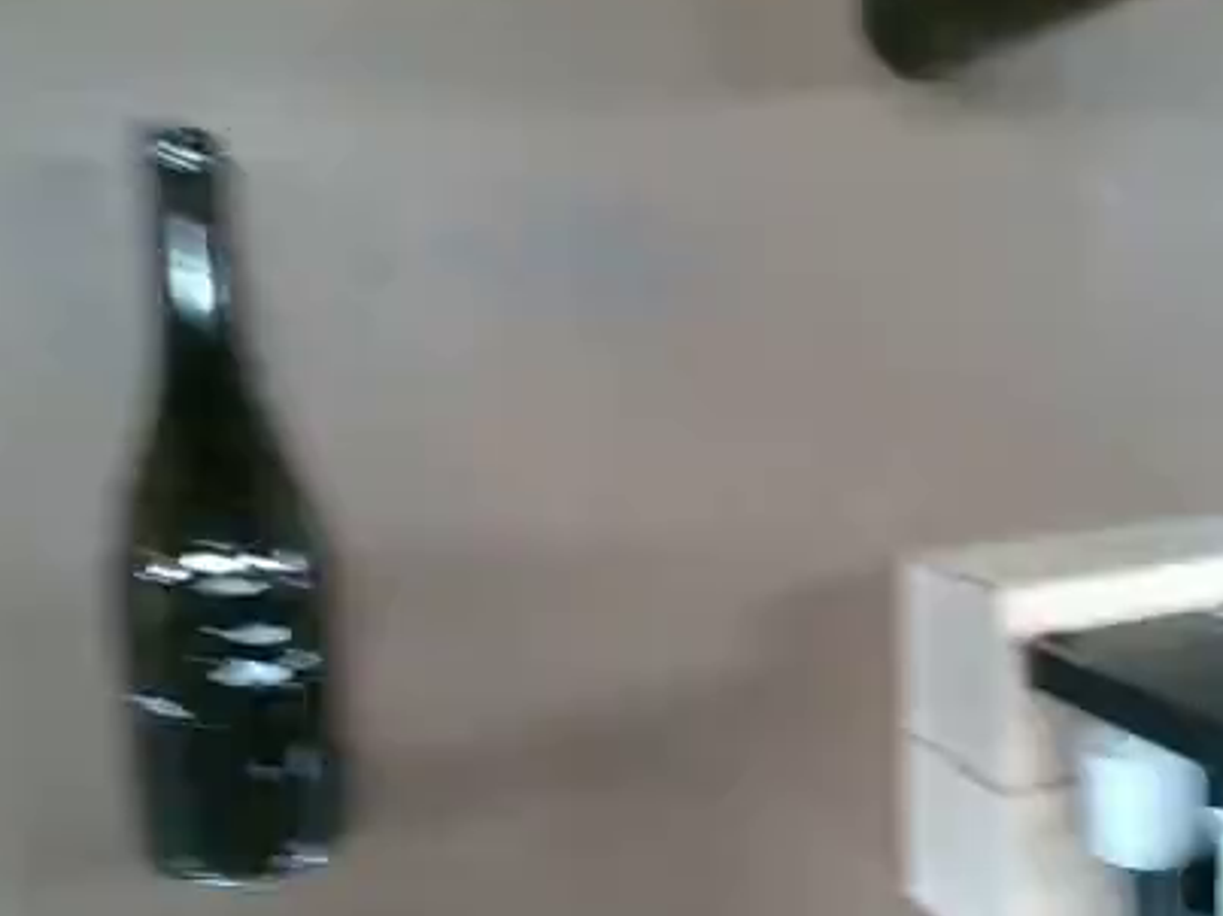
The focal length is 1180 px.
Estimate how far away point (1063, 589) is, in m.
0.54
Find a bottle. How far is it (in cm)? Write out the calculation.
Pixel: (226, 656)
Endpoints: (194, 132), (244, 883)
Span in pixels = √((244 − 194)² + (883 − 132)²) = 753 px
Physical span ≈ 29.5 cm
Depth = focal length × physical span ÷ span in pixels = 1180 × 29.5 ÷ 753 = 46.2 cm
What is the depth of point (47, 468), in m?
0.49
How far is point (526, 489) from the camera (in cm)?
55.5
